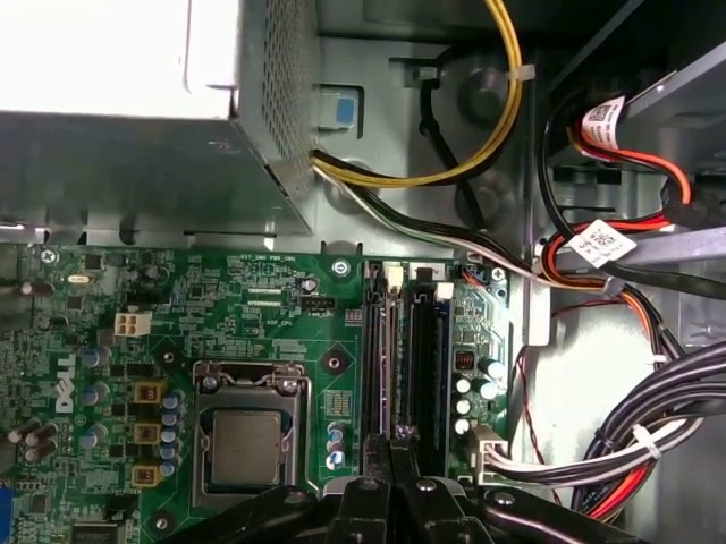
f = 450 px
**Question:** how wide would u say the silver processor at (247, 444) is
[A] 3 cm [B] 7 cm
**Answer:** A

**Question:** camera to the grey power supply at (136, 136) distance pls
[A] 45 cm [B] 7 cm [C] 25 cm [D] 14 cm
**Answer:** B

